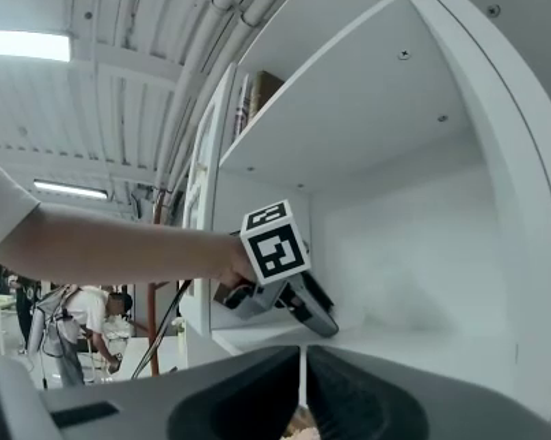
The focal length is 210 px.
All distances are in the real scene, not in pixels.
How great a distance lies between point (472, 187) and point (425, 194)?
74 millimetres

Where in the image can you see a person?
[78, 313]

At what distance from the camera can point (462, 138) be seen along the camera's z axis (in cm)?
24.1

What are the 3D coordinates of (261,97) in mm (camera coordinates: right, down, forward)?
(-33, -258, 413)

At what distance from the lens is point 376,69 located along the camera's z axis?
0.610ft

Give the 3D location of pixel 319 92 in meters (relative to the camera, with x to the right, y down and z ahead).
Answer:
(0.049, -0.156, 0.230)

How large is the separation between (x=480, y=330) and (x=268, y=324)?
35.3 centimetres

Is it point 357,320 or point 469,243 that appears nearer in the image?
point 469,243

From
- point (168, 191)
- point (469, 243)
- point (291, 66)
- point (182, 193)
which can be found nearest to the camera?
point (469, 243)

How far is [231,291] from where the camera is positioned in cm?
28.6

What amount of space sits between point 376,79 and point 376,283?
1.033 feet

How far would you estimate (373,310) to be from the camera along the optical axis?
32.4 cm

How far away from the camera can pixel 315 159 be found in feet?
1.22

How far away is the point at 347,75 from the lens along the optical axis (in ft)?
0.66

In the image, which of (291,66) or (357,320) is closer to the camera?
(357,320)

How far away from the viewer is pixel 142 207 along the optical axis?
11.942ft

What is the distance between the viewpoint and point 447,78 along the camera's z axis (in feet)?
0.55

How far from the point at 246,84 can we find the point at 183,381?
554mm
